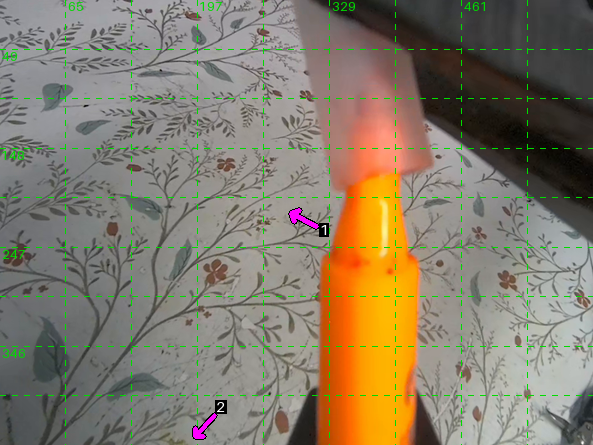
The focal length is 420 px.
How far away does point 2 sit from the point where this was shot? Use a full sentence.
From where the picture was taken, point 2 is about 23.5 centimeters away.
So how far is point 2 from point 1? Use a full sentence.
Going straight from point 2 to point 1 covers 15.0 centimeters.
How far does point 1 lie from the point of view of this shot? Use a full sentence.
The depth of point 1 is 33.1 centimeters.
